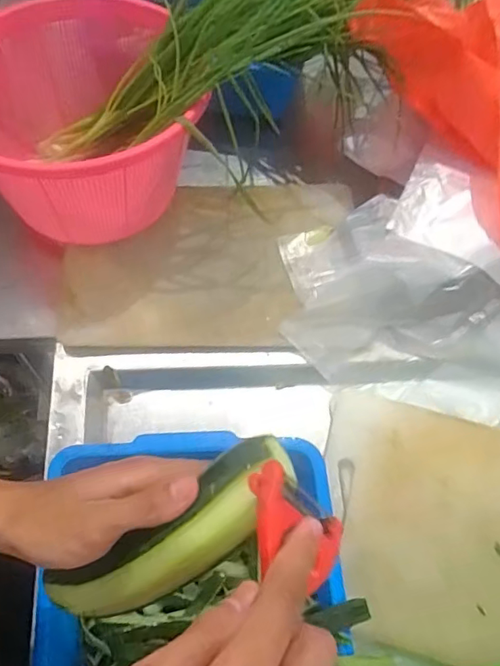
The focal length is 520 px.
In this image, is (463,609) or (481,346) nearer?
(463,609)

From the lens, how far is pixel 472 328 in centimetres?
58.8

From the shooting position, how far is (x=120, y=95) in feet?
1.96

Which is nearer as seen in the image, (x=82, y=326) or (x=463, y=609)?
(x=463, y=609)

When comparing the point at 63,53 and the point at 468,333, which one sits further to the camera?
the point at 63,53

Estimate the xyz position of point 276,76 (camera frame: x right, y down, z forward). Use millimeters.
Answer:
(28, -315, 671)

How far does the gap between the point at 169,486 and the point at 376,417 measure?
0.34 m

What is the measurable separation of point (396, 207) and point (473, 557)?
36.1 centimetres

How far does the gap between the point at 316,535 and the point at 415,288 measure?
375mm

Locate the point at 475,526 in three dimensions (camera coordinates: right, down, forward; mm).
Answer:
(210, 186, 522)

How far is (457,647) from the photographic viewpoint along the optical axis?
469 millimetres

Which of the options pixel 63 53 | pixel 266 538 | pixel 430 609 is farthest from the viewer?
pixel 63 53

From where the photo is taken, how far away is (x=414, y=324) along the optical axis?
1.929 ft

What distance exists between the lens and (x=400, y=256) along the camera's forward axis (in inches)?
22.06

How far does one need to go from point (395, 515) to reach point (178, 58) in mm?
519

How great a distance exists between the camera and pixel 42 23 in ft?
1.99

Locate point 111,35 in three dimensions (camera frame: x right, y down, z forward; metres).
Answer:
(-0.175, -0.367, 0.643)

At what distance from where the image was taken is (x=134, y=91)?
59.2cm

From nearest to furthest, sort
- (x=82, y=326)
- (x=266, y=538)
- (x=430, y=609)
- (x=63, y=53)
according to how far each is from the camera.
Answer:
(x=266, y=538)
(x=430, y=609)
(x=82, y=326)
(x=63, y=53)

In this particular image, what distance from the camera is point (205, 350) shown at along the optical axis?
0.58 metres

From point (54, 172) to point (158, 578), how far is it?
35.3cm

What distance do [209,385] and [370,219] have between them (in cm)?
27.0

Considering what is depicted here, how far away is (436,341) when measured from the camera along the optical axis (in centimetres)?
59.3
